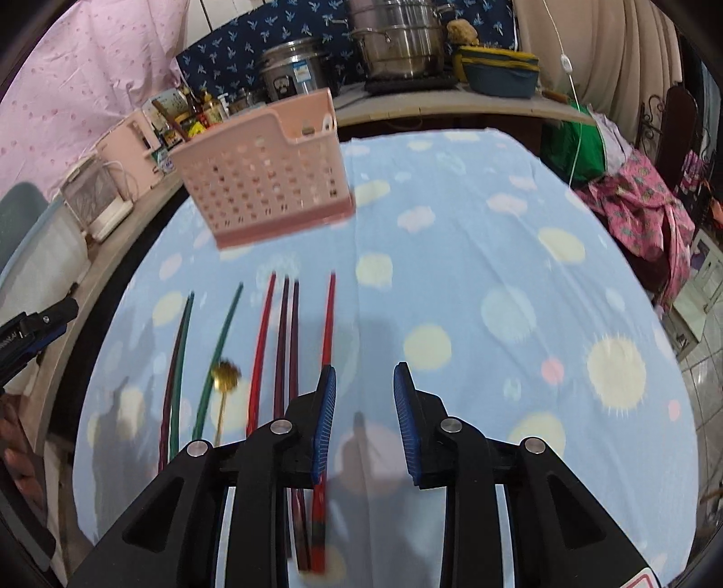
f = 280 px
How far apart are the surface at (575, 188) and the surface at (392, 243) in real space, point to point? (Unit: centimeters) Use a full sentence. The straight-line distance between the surface at (575, 188) and the surface at (392, 243) is 82.1 cm.
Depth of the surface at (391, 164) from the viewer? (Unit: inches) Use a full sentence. Seen from the camera, the surface at (391, 164) lies at a depth of 15.0 in.
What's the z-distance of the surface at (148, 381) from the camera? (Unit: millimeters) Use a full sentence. Along the camera's viewing axis, the surface at (148, 381) is 224 mm out.
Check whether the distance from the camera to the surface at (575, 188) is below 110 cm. yes
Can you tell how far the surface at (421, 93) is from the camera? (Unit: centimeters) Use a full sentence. The surface at (421, 93) has a depth from the camera of 62.5 cm.
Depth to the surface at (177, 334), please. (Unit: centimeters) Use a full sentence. In camera coordinates, the surface at (177, 334) has a depth of 25.4 cm.
